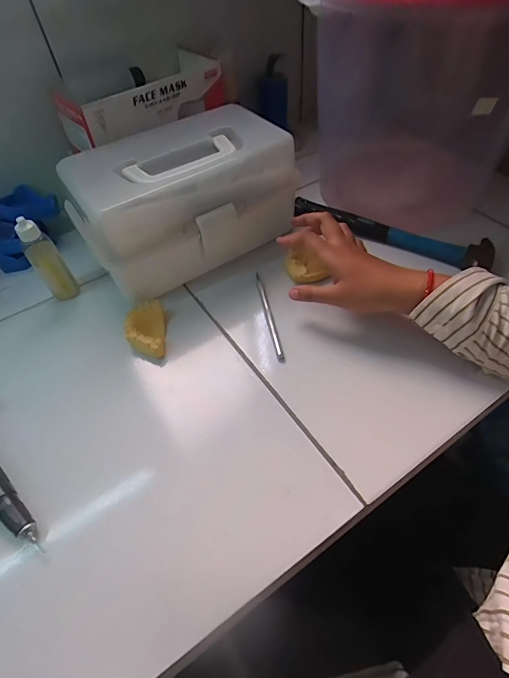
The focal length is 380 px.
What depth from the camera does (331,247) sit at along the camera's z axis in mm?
389

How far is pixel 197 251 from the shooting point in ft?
1.456

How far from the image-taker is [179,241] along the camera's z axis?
0.421 meters

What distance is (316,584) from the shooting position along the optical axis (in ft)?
1.627

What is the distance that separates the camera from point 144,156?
423mm

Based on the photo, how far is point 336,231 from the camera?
0.403 m

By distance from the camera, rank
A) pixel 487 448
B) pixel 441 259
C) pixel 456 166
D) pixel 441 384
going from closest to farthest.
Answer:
1. pixel 441 384
2. pixel 441 259
3. pixel 456 166
4. pixel 487 448

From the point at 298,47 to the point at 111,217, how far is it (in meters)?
0.505

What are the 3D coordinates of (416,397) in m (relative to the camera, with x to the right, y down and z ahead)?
(0.160, 0.058, 0.375)

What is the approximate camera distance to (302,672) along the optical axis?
0.468 m

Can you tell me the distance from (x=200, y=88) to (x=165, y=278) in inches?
10.19

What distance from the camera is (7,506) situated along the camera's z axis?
30.1 cm

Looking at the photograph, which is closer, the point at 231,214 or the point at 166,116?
the point at 231,214

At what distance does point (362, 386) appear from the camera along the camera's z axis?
0.396 metres

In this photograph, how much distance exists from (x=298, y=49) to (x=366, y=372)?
1.937ft

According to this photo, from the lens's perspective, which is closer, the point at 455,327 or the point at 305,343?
the point at 455,327

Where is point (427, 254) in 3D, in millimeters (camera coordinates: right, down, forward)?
(216, -106, 472)

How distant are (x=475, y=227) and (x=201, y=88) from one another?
41.6 cm

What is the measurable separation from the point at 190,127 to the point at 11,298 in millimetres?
312

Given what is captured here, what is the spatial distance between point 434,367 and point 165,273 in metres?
0.314

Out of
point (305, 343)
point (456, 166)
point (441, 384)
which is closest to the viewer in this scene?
point (441, 384)

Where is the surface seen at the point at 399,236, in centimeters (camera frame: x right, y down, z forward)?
(18.3, -13.0, 47.9)
